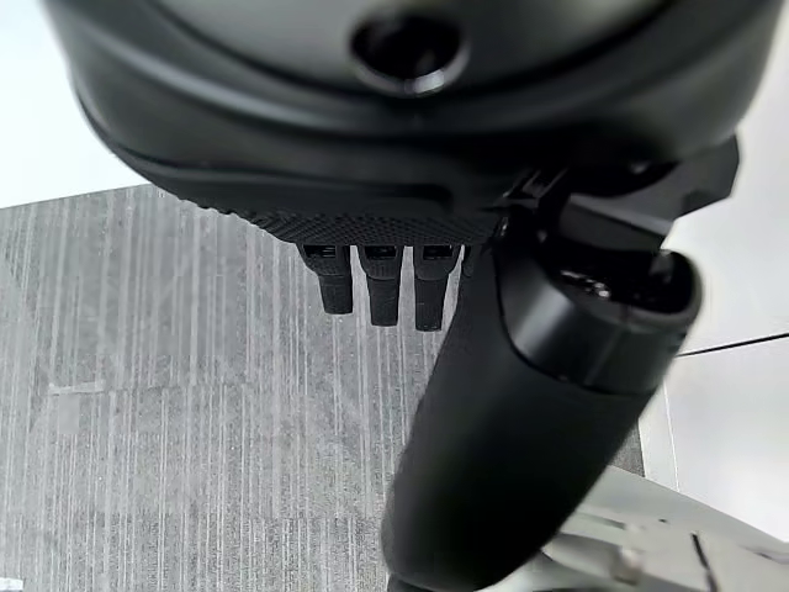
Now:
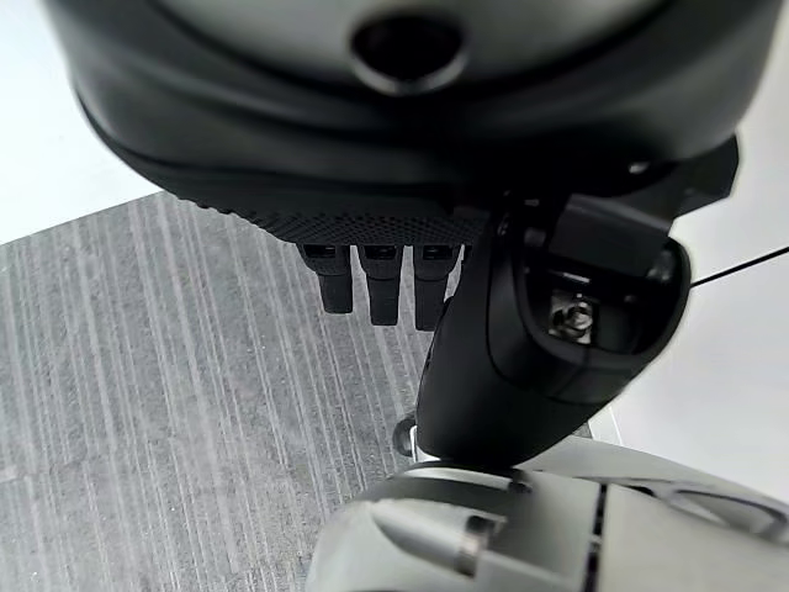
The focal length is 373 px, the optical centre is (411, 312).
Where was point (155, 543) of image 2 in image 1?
[211, 475]
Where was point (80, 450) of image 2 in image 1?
[163, 378]
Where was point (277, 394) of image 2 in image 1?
[345, 365]
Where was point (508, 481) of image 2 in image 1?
moved
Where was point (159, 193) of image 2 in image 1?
hidden
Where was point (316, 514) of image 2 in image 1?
[357, 483]
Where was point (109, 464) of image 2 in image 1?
[185, 396]
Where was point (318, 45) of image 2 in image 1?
on the gripper
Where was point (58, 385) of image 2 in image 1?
[157, 317]
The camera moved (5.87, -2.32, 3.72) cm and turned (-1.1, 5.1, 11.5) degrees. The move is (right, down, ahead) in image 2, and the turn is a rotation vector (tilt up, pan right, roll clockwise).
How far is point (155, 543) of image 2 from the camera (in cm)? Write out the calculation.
In image 1: (211, 475)
Lens distortion: small
Corrected for the turn = (211, 475) rotated by (1.1, -5.1, -11.5) degrees = (207, 516)
Parallax in x = 207 - 155 = 52 px
Pixels from centre = 207 - 411 = -204 px
Depth = (focal length × move right - pixels from centre × move ahead) / parallax = (373 × 5.87 - (-204) × 3.72) / 52 = (2189.51 - (-758.88)) / 52 = 2948.39 / 52 = 56.7 cm
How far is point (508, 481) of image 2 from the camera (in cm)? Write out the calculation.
In image 1: it moved, so can't triangulate
Depth ≈ 7.8 cm
